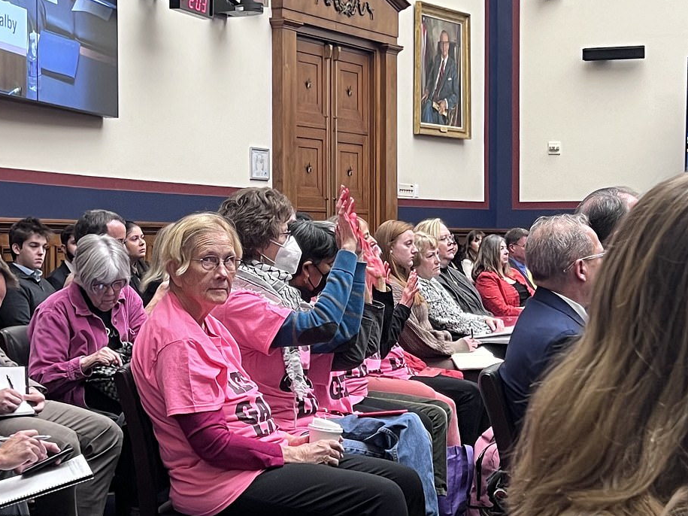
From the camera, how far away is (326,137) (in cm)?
914

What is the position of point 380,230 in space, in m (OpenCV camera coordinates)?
(0.21, -0.16, 5.66)

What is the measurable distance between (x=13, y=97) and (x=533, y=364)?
4.26 m

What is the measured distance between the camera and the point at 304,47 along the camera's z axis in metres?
8.84

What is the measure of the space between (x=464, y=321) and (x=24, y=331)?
9.22ft

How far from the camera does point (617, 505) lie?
99 centimetres

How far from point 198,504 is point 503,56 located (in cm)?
970

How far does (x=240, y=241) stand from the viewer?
3.51m

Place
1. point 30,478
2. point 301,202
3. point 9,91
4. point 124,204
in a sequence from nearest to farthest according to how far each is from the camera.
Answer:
point 30,478, point 9,91, point 124,204, point 301,202

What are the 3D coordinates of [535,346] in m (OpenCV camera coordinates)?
(0.56, 0.26, 2.84)

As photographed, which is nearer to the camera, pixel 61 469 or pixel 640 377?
pixel 640 377

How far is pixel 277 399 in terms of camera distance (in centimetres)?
332

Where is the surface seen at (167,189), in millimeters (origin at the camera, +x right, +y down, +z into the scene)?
(-1358, -529, 7511)

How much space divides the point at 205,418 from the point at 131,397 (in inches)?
9.1

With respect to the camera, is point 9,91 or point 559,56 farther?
point 559,56

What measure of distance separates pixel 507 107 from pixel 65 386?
8.76 m

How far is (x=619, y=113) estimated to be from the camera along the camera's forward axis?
11386mm

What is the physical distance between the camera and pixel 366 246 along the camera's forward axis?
12.2 ft

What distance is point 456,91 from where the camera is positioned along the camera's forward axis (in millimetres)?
10923

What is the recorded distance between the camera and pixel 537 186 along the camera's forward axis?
1169 cm

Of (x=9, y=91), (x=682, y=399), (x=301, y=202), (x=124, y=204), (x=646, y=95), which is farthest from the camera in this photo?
(x=646, y=95)

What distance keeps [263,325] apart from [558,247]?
97cm

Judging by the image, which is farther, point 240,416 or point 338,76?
point 338,76
